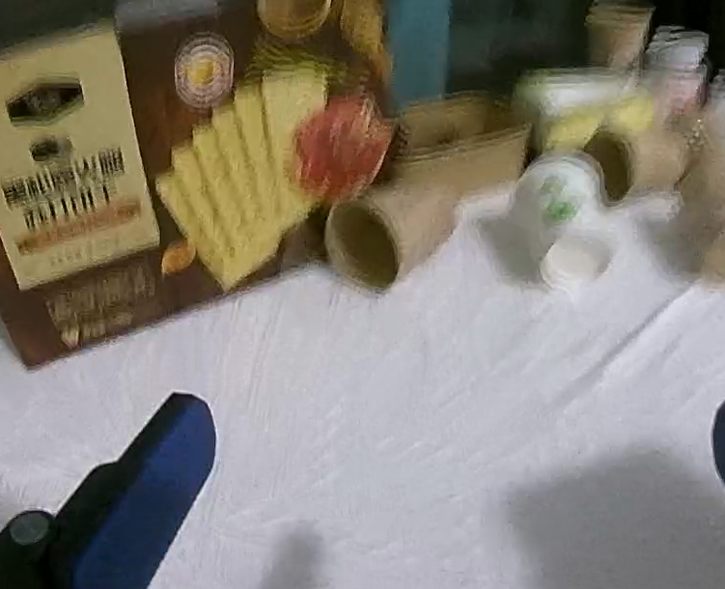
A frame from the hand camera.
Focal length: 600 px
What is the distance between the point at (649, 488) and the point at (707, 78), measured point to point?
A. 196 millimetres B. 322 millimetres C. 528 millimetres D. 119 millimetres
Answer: C. 528 millimetres
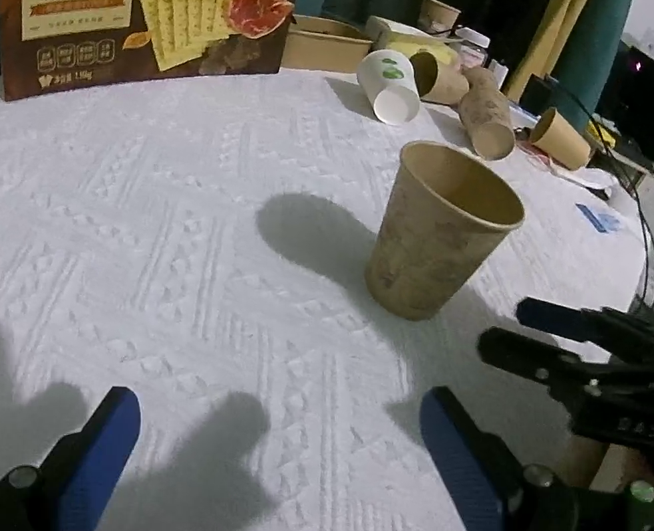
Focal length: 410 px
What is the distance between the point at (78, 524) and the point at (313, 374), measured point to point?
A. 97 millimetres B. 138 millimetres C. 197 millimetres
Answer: B. 138 millimetres
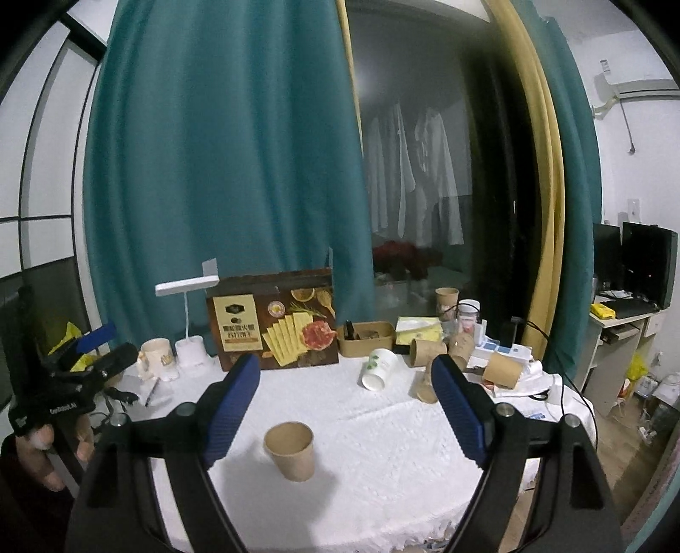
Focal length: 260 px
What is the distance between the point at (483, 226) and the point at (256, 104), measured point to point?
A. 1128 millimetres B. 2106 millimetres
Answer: A. 1128 millimetres
